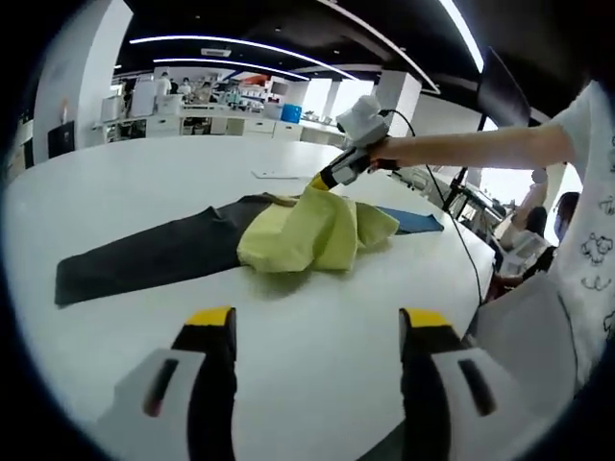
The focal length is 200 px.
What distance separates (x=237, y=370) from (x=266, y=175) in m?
0.496

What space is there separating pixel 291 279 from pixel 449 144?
0.314 meters

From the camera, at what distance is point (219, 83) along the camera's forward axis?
14.622ft

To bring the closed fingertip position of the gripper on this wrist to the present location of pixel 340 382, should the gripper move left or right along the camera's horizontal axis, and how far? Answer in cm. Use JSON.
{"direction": "right", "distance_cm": 2.7}

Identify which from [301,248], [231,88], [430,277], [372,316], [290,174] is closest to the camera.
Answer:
[372,316]

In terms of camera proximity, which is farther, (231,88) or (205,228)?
(231,88)

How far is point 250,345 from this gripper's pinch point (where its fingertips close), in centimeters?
10.5

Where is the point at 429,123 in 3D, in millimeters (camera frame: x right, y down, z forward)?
(2957, -2656, 4231)

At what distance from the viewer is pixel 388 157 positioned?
0.301 meters

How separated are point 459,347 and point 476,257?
2.003 ft

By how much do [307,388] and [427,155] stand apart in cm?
34.6

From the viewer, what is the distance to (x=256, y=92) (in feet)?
16.719

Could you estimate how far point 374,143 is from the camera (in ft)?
0.986

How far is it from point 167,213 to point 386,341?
0.400m

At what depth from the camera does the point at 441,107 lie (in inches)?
151.79

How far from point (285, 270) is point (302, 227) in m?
0.070

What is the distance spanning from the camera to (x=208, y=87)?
4.127 m

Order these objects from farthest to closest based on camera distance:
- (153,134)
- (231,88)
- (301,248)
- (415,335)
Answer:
(231,88) > (153,134) > (301,248) > (415,335)

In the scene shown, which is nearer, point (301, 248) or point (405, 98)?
point (301, 248)

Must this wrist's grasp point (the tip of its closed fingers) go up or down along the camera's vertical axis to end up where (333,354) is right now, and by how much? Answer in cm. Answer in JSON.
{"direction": "down", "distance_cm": 8.8}

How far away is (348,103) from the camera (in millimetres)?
5406

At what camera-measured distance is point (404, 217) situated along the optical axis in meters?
0.562

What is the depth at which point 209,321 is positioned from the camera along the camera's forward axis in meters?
0.084

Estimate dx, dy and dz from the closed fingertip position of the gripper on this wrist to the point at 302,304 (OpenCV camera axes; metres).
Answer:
(-0.015, 0.047, 0.108)

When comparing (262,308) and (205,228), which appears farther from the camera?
(205,228)

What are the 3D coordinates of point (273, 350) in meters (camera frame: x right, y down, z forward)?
(-0.043, 0.126, 0.172)

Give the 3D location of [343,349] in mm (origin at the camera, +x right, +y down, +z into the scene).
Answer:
(30, 137, 192)
